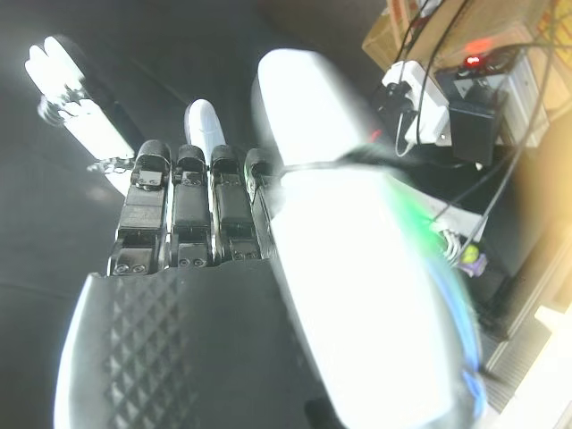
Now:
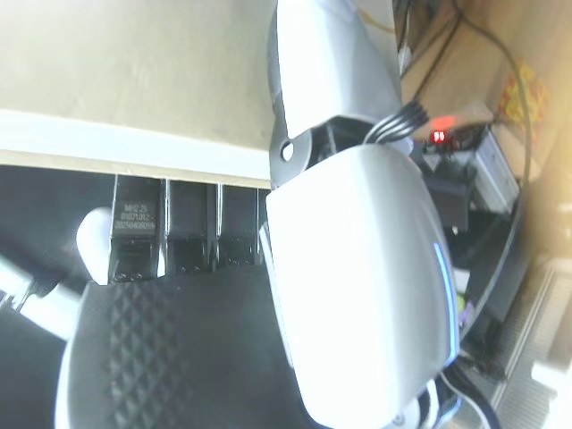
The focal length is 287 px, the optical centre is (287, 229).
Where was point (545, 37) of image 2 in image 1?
out of view
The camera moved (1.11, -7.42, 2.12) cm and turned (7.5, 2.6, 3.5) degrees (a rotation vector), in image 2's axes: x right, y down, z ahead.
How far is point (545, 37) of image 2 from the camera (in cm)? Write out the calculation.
Same point in image 1: out of view, so can't triangulate
Estimated depth ≈ 44.1 cm
